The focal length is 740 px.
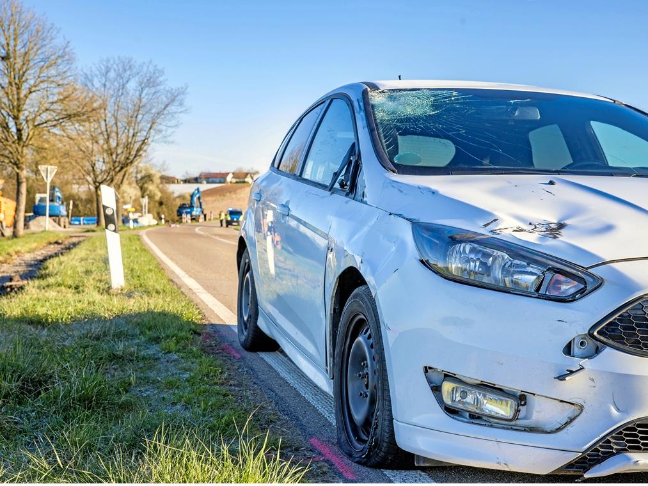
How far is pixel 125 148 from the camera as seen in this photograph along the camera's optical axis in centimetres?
4648

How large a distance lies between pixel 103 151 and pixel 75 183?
7.44m

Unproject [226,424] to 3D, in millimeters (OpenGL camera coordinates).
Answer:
(-426, -799, -3252)

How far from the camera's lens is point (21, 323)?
595 cm

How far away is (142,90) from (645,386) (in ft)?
156

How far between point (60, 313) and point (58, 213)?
48.1 m

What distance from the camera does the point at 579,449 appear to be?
2226 mm

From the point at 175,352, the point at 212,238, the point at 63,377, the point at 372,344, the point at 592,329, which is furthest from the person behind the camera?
the point at 212,238

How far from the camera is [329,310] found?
324 cm

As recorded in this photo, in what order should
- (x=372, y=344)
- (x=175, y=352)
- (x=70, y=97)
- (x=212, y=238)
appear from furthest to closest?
(x=70, y=97)
(x=212, y=238)
(x=175, y=352)
(x=372, y=344)

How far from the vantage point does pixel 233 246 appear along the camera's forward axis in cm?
1719

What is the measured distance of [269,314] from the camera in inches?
180

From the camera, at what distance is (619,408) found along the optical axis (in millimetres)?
2172

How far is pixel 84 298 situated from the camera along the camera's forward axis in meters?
7.01

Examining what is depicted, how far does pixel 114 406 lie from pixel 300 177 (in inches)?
66.2

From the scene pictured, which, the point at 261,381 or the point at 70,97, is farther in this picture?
the point at 70,97

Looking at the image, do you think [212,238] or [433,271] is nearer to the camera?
[433,271]

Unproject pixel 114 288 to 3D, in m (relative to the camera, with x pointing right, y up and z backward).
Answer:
(-2.24, -0.48, -7.96)

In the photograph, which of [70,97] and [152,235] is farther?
[70,97]

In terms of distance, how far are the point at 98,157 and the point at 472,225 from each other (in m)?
46.5

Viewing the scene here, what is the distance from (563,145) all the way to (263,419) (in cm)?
195

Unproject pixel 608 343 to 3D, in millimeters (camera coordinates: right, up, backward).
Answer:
(838, -297, -2171)

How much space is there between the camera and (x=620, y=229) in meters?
2.37
